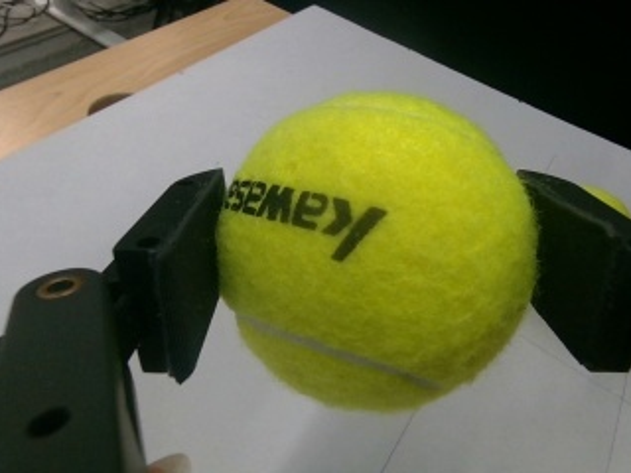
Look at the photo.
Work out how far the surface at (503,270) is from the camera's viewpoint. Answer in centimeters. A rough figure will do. Around 8 cm
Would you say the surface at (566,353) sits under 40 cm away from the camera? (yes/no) Yes
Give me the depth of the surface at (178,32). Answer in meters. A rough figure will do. Around 0.46 m
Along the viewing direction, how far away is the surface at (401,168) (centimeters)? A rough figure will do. Around 8 cm
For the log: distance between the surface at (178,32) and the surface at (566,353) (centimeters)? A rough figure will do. Around 46 cm
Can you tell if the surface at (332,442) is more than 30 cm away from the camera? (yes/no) No
